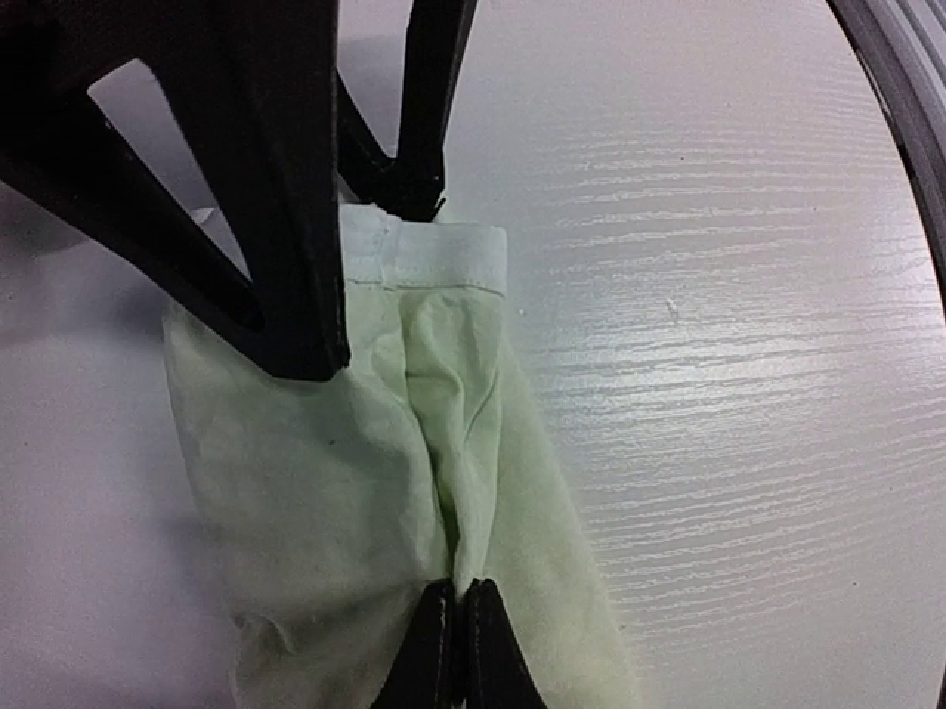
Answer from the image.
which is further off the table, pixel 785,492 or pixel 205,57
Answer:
pixel 205,57
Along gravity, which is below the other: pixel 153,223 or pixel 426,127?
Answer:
pixel 426,127
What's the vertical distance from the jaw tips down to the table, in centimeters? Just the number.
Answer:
2.3
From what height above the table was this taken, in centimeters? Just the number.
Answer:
12.3
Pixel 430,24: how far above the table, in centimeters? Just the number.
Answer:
5.0
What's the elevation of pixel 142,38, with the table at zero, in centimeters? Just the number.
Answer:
10.0
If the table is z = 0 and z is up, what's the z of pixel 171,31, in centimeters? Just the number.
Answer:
10.0
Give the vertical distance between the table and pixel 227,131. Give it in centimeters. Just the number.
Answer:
8.9
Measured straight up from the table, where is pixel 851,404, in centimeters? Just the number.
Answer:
0.0
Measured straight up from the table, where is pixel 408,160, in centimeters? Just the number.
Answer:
2.2
